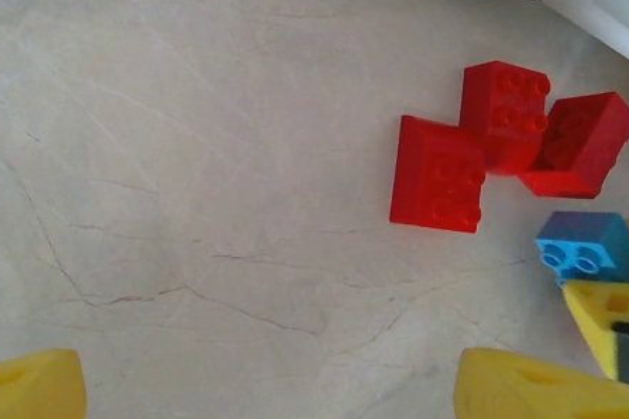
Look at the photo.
Should a person facing the camera turn left to look at the curved glossy red plastic brick at <588, 131>? Answer: yes
On a mirror-reversed display of this view, which side of the red studded plastic brick at <440, 174> would the curved glossy red plastic brick at <588, 131> show up on, left or right? Answer: left
